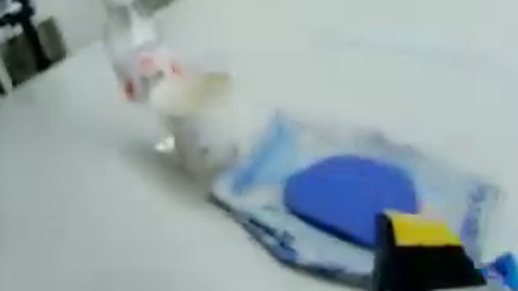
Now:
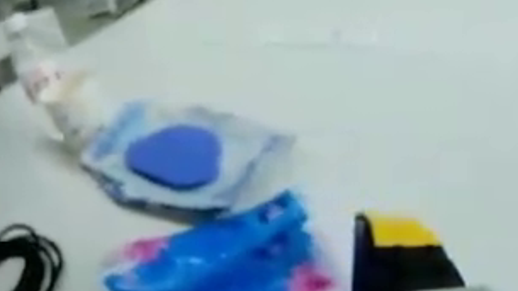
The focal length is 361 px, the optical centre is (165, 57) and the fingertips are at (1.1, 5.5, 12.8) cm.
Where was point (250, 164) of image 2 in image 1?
[467, 221]
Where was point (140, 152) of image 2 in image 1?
[306, 192]
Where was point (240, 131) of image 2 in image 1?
[439, 175]
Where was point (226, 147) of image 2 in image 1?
[426, 194]
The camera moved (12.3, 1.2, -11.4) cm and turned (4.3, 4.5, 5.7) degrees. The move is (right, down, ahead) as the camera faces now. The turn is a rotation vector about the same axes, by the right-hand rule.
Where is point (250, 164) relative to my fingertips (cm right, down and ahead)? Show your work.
In image 1: (467, 221)
Lens distortion: too large to triangulate
Estimated depth: about 27.7 cm
Right of the camera: about 6.9 cm
Down from the camera: about 8.6 cm
Offset = (right, down, depth) - fingertips = (6.9, 8.6, 27.7) - (1.1, 5.5, 12.8) = (5.8, 3.1, 14.9) cm
Is that point where the fingertips would close? no
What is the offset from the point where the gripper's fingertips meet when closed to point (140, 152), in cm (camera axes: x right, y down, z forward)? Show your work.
In image 1: (306, 192)
Lens distortion: too large to triangulate
Estimated depth: about 35.4 cm
Right of the camera: about -2.5 cm
Down from the camera: about 9.5 cm
Offset = (right, down, depth) - fingertips = (-2.5, 9.5, 35.4) - (1.1, 5.5, 12.8) = (-3.6, 4.0, 22.6) cm
Is that point where the fingertips would close? no
